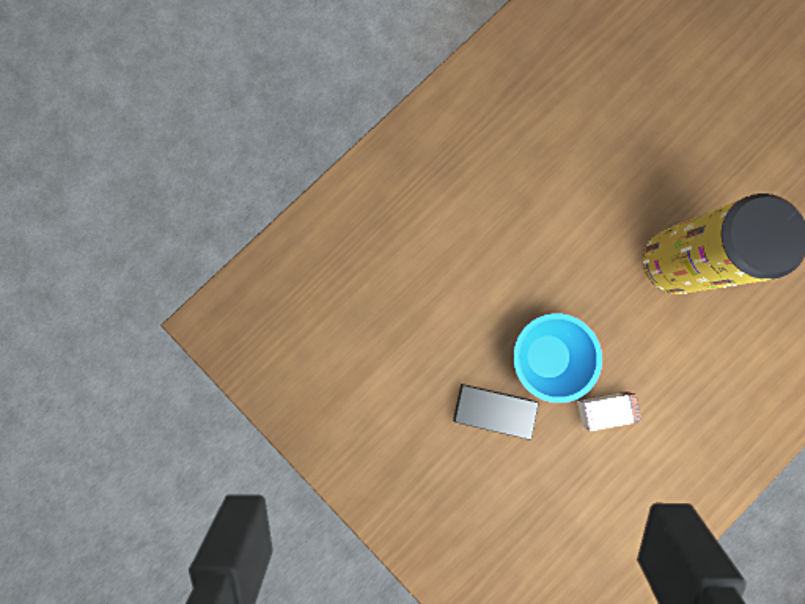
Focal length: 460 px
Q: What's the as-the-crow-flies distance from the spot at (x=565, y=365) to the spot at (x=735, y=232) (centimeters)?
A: 18.0 cm
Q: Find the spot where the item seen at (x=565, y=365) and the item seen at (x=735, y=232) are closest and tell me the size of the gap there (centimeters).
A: 8.8 cm
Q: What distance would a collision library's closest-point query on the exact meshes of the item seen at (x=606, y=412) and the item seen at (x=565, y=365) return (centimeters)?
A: 1.6 cm
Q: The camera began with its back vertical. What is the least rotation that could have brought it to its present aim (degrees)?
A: 85 degrees
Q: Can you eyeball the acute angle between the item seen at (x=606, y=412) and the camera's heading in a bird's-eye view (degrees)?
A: 75 degrees
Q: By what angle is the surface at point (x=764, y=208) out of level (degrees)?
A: 0 degrees
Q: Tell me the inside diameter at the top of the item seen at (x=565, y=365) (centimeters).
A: 7.2 cm
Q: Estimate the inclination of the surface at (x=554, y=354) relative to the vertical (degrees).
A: 90 degrees
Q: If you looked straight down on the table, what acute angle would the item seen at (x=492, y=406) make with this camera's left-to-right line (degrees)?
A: 13 degrees
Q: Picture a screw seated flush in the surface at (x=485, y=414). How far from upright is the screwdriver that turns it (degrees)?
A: 0 degrees
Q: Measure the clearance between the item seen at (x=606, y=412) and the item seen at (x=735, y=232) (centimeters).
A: 10.7 cm
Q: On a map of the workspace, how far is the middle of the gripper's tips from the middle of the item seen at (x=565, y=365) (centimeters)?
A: 13.5 cm
